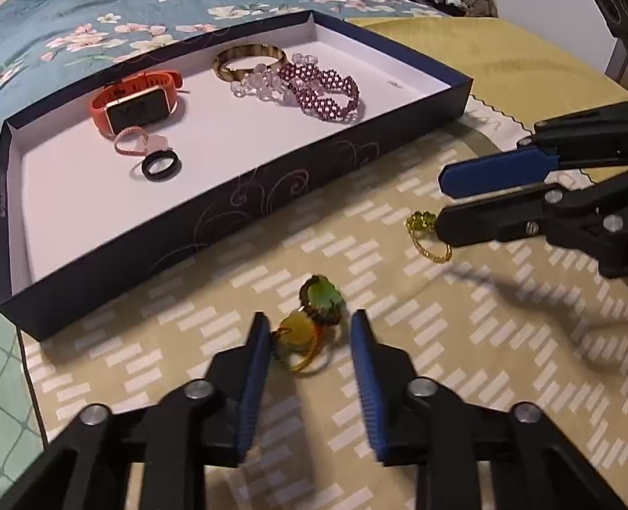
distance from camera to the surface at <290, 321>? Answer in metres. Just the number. 0.13
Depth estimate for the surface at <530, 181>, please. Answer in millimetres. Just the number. 143
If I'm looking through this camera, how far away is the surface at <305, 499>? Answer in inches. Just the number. 4
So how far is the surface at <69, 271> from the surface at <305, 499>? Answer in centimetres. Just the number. 11
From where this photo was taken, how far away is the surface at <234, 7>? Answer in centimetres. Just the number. 69
